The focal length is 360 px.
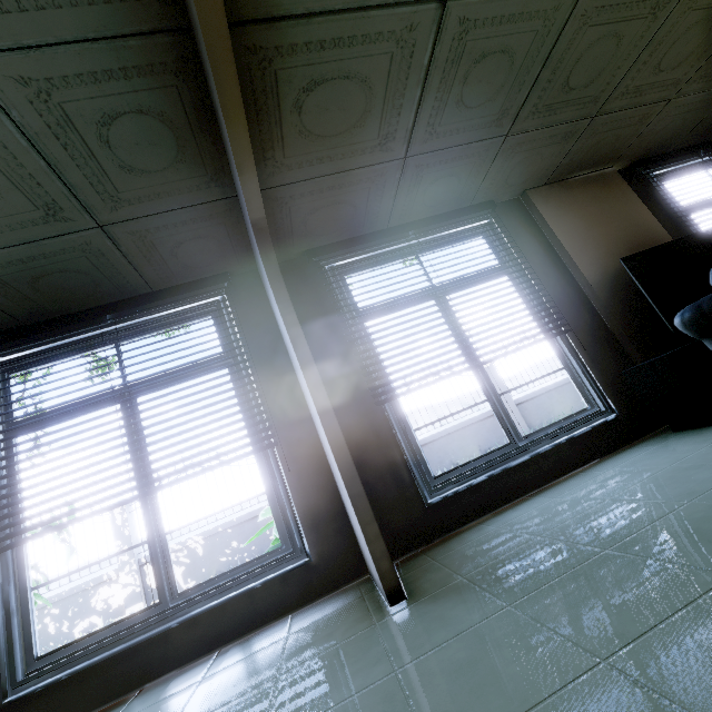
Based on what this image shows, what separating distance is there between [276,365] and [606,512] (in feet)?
8.19

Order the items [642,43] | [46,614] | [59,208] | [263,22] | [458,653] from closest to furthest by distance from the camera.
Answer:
[458,653] < [263,22] < [59,208] < [642,43] < [46,614]

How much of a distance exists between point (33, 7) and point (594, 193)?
4895 mm

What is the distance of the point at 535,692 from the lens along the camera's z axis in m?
0.94

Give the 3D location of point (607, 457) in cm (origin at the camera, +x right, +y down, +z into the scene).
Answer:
(216, 87, 306)

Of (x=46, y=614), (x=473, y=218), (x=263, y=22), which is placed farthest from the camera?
(x=46, y=614)

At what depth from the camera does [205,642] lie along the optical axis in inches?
94.1

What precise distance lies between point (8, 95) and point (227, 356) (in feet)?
6.51

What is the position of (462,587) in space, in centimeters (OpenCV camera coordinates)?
(52, 114, 175)

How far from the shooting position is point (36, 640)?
2.34m

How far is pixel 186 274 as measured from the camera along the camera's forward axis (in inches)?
124

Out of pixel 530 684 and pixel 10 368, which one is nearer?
pixel 530 684

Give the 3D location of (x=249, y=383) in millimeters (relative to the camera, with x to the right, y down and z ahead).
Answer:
(-891, 228, 2984)

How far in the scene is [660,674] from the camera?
2.75ft

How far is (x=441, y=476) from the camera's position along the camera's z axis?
2.96 m

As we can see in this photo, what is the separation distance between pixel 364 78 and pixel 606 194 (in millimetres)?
3473

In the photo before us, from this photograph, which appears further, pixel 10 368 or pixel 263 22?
pixel 10 368

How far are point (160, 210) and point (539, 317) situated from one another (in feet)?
11.1

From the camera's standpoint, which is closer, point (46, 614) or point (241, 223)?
point (241, 223)

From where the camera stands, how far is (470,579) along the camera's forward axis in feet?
5.96

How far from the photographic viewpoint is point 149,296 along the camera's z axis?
315cm

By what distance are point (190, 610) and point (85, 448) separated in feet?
4.62

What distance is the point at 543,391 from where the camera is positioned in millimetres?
10164
